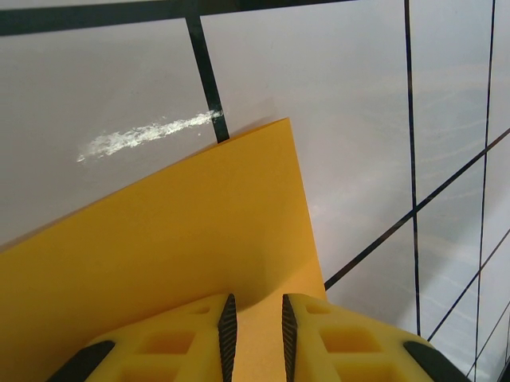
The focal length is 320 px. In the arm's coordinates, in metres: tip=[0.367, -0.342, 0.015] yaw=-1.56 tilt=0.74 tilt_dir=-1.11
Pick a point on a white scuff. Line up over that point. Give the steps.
White scuff: pixel (143, 135)
Going straight down, the gripper lands at: (246, 300)
Error right in the image: about -0.029 m
Error up in the image: about 0.050 m
Image right, in the arm's axes = (cos(yaw), sin(yaw)) = (cos(-1.56), sin(-1.56)) = (0.011, -1.000)
Image up, in the arm's axes = (-sin(yaw), cos(yaw)) = (1.000, 0.011)
Move = error right * image right + error up * image up = -0.029 * (0.011, -1.000) + 0.050 * (1.000, 0.011) = (0.050, 0.030) m
New position = tip + move = (0.367, -0.342) + (0.050, 0.030) = (0.417, -0.312) m
Distance to move = sqrt(0.050^2 + 0.030^2) = 0.058 m
Lined up to begin with (within 0.02 m)? 0.058 >= 0.02, so no
